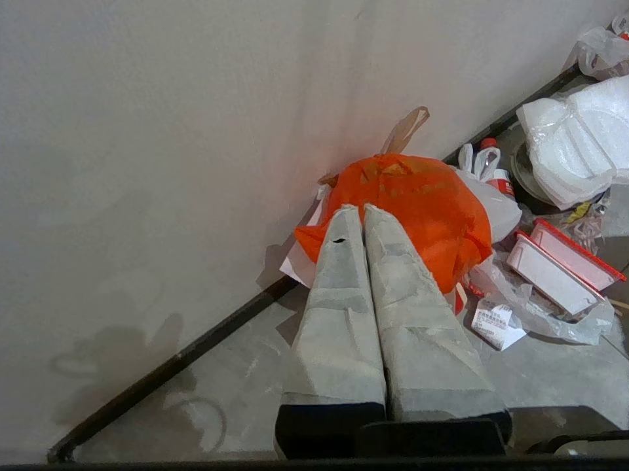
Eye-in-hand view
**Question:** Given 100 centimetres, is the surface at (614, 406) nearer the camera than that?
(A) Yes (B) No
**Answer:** A

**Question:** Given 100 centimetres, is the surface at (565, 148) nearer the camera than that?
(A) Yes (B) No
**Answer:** A

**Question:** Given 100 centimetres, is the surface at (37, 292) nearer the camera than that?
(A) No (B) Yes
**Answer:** B

